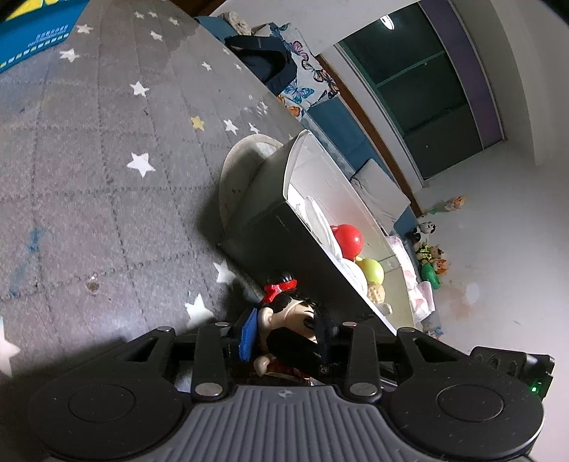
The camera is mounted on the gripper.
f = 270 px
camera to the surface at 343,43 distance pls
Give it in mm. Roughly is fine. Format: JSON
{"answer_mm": 1911}

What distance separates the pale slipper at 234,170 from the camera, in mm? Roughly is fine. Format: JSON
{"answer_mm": 273}

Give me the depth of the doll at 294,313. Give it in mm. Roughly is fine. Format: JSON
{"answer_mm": 161}

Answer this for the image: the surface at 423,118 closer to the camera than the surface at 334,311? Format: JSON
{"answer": false}

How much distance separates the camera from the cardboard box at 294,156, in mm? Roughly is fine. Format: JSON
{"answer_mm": 224}

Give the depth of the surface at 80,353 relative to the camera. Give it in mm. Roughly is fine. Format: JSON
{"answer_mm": 93}

